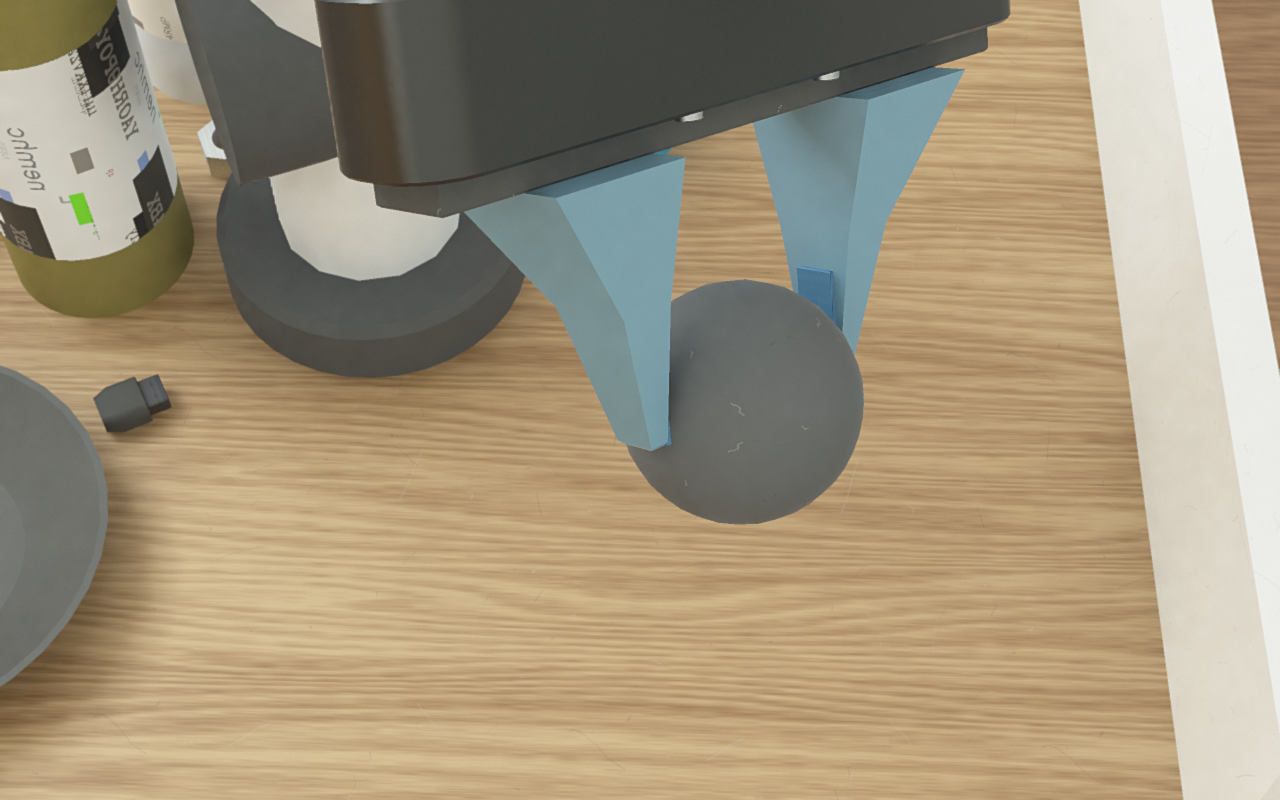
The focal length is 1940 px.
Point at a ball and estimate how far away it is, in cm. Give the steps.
Location: (754, 404)
Edge pixels: (717, 521), (789, 290)
Size in pixels = sqrt((789 - 717)**2 + (521 - 290)**2) = 242 px
Physical size ~ 4.2 cm
Depth = focal length * physical size / size in pixels = 1940 * 4.2 / 242 = 33.7 cm
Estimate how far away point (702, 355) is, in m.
0.330
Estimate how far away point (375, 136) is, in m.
0.278
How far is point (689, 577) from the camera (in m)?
0.747
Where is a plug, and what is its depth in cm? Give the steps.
Location: (131, 403)
Edge pixels: (100, 415), (164, 390)
Size in pixels = sqrt((164 - 100)**2 + (415 - 390)**2) = 69 px
Physical size ~ 2.7 cm
Depth = focal length * physical size / size in pixels = 1940 * 2.7 / 69 = 75.9 cm
